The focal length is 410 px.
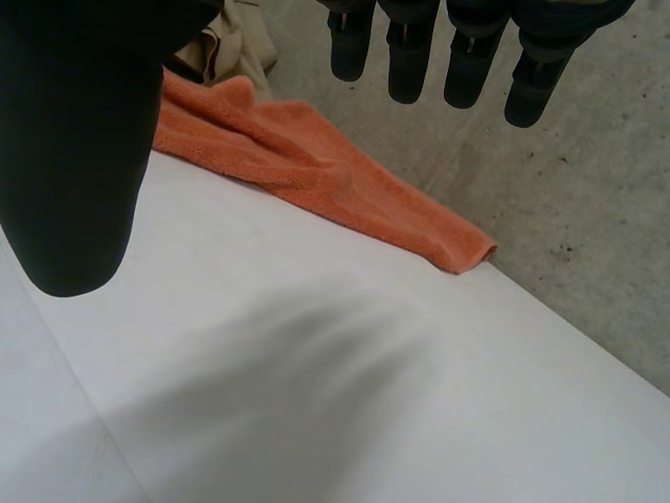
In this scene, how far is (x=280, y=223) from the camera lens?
1.151 ft

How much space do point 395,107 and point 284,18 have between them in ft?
0.977

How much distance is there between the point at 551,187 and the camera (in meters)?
0.539

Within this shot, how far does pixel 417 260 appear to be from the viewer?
0.440 metres

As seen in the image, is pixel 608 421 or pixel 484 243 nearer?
pixel 608 421

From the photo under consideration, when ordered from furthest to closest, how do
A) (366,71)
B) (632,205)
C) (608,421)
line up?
1. (366,71)
2. (632,205)
3. (608,421)

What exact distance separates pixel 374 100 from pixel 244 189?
0.383m

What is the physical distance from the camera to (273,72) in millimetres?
789

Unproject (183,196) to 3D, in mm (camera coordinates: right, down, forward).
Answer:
(-112, -39, 313)

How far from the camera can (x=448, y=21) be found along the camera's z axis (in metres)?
0.591

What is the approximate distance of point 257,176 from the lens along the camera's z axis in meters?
0.381

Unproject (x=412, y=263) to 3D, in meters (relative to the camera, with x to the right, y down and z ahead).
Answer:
(0.084, 0.016, 0.425)

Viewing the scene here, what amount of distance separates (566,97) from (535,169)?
94 mm

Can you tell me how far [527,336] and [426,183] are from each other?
11.53 inches

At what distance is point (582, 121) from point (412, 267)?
1.014 feet

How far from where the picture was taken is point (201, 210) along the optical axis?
310 millimetres

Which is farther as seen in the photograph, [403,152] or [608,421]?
[403,152]

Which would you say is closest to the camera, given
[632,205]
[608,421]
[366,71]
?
[608,421]

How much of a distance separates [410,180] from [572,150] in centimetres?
22.4

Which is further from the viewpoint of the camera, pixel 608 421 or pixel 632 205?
pixel 632 205

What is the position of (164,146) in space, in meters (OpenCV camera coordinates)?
(-0.143, -0.088, 0.353)

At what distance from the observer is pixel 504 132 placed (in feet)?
1.854

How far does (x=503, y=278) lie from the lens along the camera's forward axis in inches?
22.17
